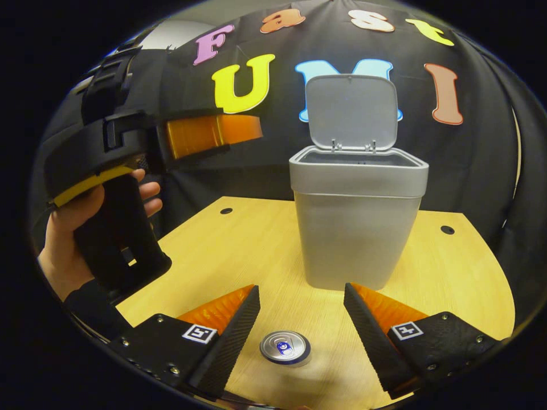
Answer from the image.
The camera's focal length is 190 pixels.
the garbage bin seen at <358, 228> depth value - 227 mm
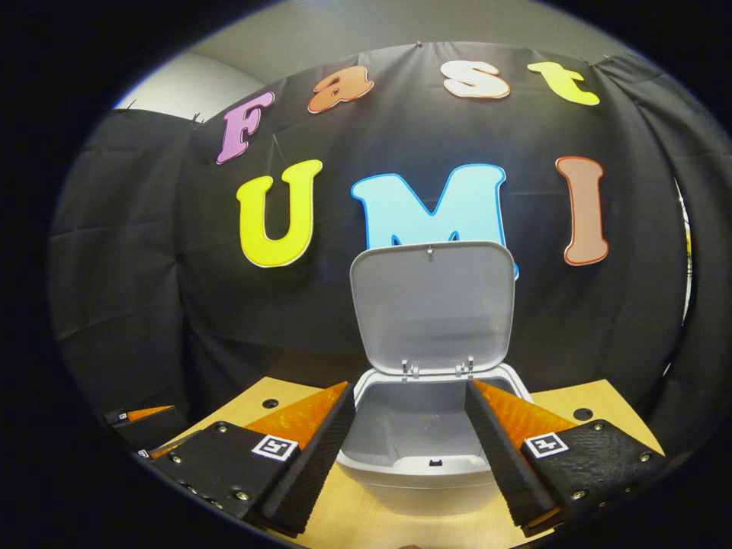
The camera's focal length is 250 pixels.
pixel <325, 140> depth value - 529 mm
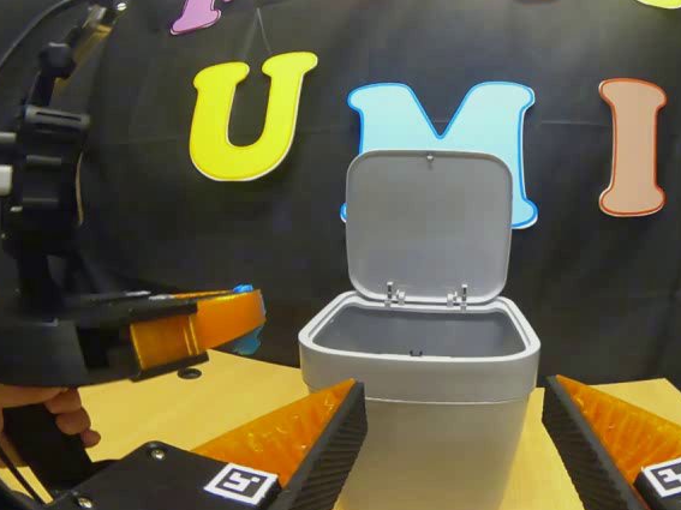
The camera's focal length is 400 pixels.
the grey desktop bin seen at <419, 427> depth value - 288 mm
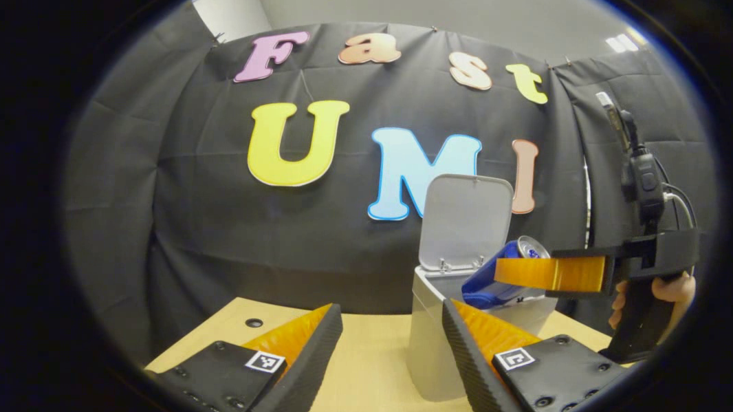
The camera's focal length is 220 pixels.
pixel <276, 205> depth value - 736 mm
